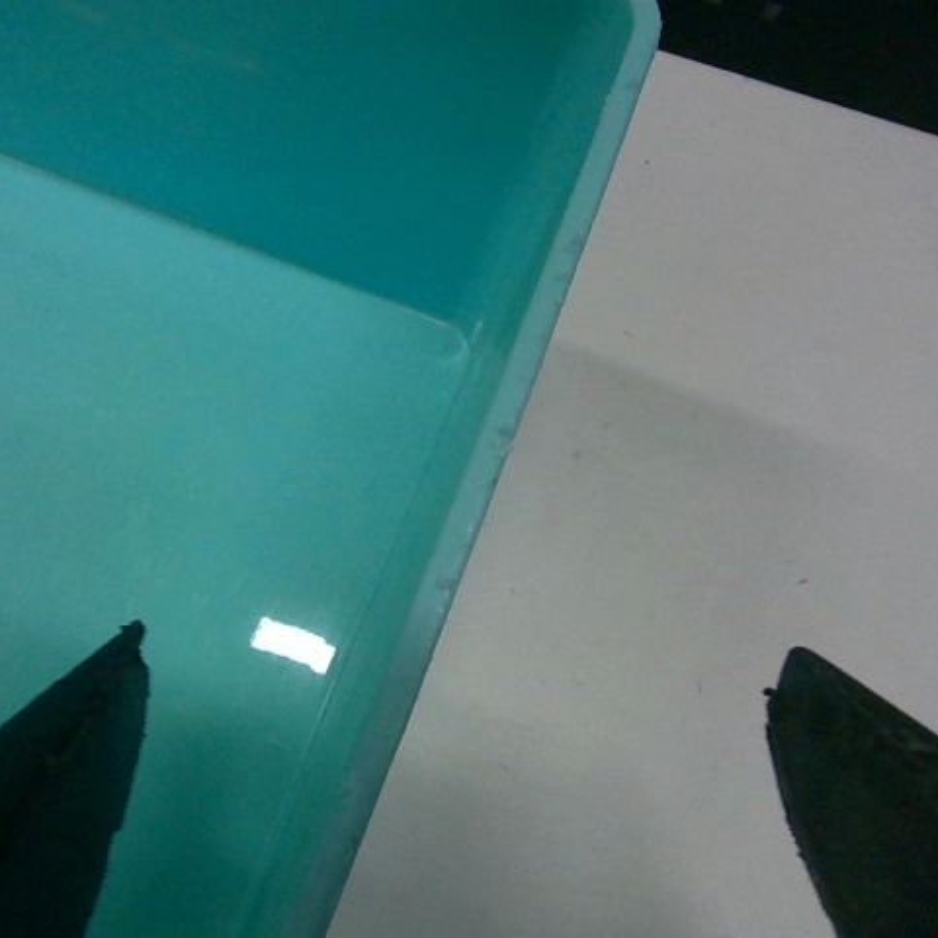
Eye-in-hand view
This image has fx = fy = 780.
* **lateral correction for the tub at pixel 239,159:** Left
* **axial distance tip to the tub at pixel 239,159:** 0.13 metres
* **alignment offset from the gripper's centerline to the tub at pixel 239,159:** Left: 0.05 metres, then up: 0.04 metres
